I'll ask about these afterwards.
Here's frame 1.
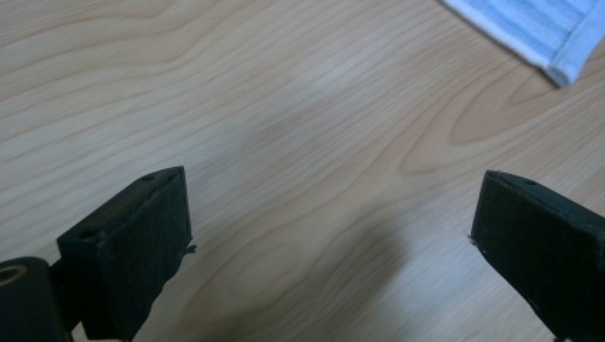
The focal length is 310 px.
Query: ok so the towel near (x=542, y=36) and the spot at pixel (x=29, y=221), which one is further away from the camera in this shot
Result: I'd go with the towel near (x=542, y=36).
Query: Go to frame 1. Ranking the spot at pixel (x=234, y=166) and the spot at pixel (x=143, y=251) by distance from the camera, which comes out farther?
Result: I think the spot at pixel (x=234, y=166).
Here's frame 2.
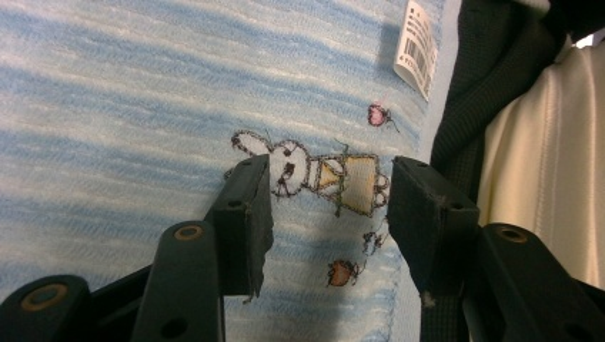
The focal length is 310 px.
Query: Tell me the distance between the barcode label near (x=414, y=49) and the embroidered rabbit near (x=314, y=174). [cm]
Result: Close to 7.8 cm.
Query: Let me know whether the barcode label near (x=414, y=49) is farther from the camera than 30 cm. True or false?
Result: False
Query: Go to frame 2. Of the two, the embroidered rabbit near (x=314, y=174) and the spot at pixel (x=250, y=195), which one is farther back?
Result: The embroidered rabbit near (x=314, y=174) is deeper.
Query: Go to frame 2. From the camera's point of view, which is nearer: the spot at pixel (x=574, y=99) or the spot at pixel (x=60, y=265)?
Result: The spot at pixel (x=60, y=265) is closer.
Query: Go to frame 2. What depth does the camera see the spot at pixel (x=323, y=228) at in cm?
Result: Around 11.3 cm.
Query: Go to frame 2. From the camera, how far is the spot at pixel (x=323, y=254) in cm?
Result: It's roughly 11.0 cm from the lens.
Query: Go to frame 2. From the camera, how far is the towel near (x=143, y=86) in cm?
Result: I'd estimate 9.8 cm.
